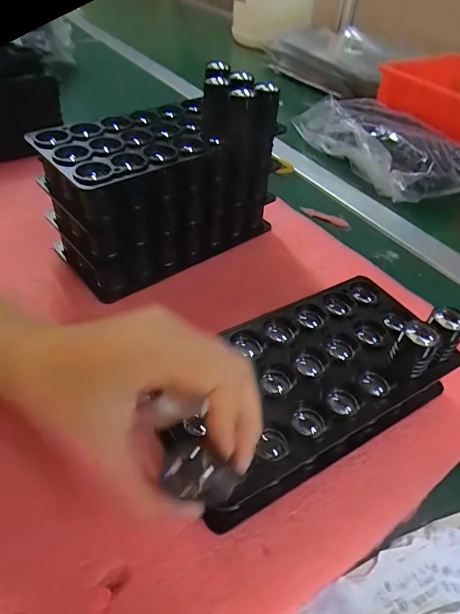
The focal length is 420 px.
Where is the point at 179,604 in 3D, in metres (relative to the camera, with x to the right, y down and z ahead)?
(-0.025, 0.145, 0.207)

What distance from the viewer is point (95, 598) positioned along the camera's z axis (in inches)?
8.20

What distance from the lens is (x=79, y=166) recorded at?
0.294 meters

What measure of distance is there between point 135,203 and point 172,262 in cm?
7.8

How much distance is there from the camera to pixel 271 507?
243mm

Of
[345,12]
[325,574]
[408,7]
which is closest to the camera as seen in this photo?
[325,574]

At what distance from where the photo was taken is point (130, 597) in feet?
0.686

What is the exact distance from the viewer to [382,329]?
0.301 m

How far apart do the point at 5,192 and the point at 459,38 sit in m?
1.403

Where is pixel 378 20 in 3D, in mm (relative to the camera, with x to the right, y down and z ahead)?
(361, -698, 1035)

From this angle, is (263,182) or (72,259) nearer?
(72,259)

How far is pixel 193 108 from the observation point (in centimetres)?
38.1

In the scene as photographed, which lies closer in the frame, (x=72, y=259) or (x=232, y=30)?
(x=72, y=259)

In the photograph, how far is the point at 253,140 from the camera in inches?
14.38

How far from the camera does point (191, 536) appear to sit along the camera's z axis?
22.9 cm

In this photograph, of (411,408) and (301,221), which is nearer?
(411,408)

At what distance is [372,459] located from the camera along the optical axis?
0.881 feet

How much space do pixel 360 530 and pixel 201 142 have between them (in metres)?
0.292

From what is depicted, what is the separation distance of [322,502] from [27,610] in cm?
16.0

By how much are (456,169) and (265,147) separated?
25.6cm

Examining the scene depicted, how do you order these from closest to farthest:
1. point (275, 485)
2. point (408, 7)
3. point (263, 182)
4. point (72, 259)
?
point (275, 485) → point (72, 259) → point (263, 182) → point (408, 7)

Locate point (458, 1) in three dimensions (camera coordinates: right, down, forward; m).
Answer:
(0.627, -0.836, 1.166)

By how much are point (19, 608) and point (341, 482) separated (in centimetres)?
18.1
